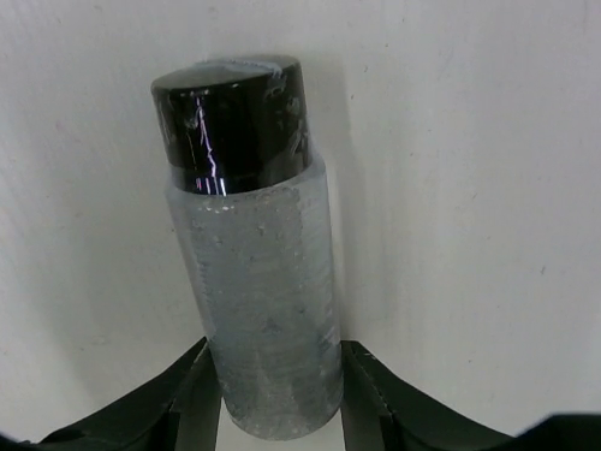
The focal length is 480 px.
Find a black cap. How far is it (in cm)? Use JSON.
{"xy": [231, 114], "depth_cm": 8.6}
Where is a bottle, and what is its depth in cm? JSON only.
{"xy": [248, 199], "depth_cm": 9.3}
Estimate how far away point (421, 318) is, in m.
0.147
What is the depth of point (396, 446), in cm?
7.3
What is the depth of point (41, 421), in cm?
16.6
